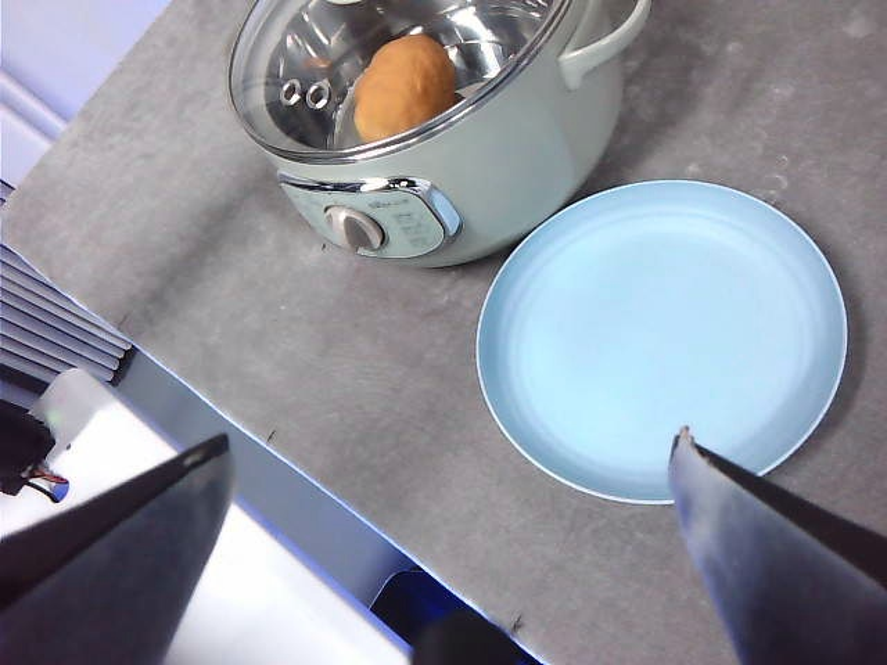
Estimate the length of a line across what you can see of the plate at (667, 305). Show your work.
Real span ≈ 19.9 cm
Edge pixels: (483, 394), (837, 285)
Span in pixels = √((837 − 483)² + (394 − 285)²) = 370 px
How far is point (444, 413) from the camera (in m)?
0.409
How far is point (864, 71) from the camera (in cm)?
39.8
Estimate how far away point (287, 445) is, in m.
0.444
